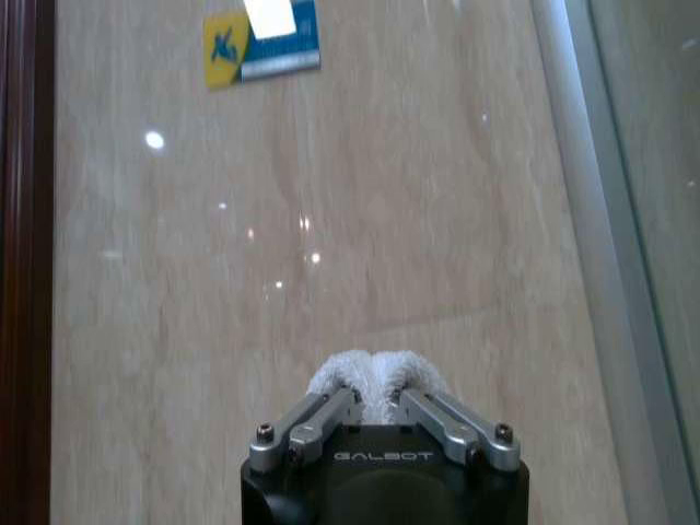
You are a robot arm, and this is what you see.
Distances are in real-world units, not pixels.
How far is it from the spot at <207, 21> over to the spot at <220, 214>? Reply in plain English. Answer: Straight-line distance, the spot at <207, 21> to the spot at <220, 214>: 6.5 inches.
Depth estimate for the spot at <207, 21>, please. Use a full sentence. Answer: The camera depth at the spot at <207, 21> is 15.0 inches.
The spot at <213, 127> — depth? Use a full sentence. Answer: The spot at <213, 127> lies at roughly 14.3 inches from the camera.
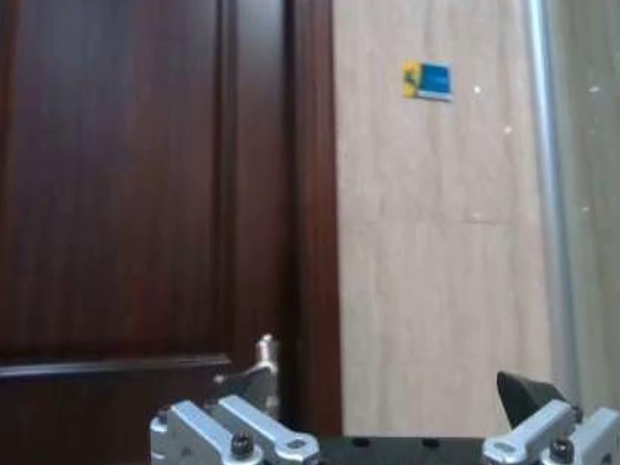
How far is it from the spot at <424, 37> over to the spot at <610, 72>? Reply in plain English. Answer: Straight-line distance, the spot at <424, 37> to the spot at <610, 72>: 15.9 inches.
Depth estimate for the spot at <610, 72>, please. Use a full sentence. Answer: The camera depth at the spot at <610, 72> is 37.6 inches.
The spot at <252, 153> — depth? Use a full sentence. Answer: The spot at <252, 153> lies at roughly 40.5 inches from the camera.
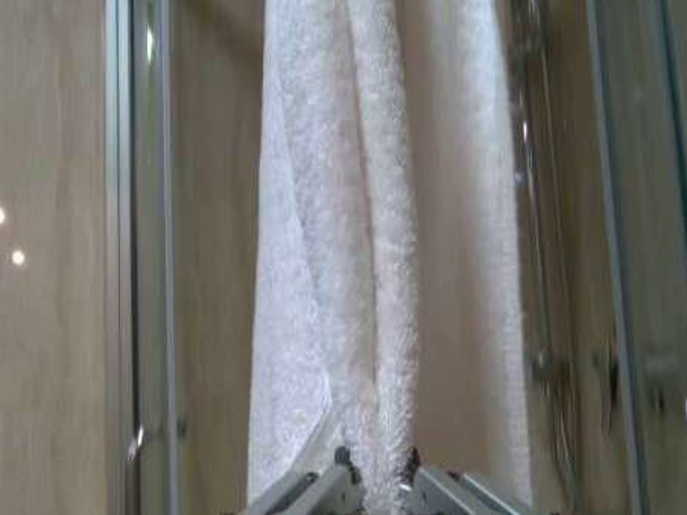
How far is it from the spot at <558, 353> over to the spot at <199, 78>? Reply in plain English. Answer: Straight-line distance, the spot at <558, 353> to the spot at <199, 78>: 36.4 inches.
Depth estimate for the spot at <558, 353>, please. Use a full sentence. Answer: The camera depth at the spot at <558, 353> is 40.7 inches.
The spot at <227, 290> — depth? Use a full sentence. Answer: The spot at <227, 290> lies at roughly 44.8 inches from the camera.
